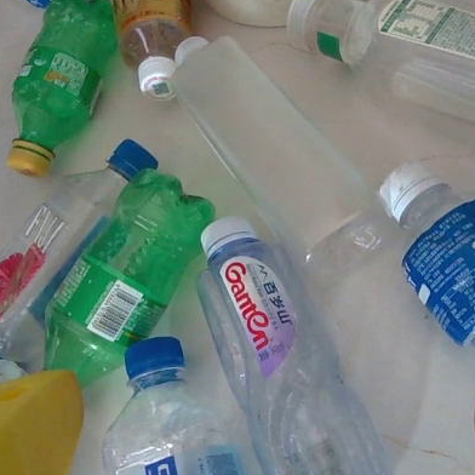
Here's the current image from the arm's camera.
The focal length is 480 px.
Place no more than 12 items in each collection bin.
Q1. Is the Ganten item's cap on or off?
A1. On

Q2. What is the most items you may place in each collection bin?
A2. I may place at most 12 items in each collection bin.

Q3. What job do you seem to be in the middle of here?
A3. Sorting or collecting plastic items

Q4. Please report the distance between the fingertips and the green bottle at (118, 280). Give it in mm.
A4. 194 millimeters.

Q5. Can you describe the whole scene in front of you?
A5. Many plastic bottles are scattered across a pale, plain surface. Some are clear, two are green, and several have white or blue caps and printed labels. Part of a yellow object shows at the lower left edge.

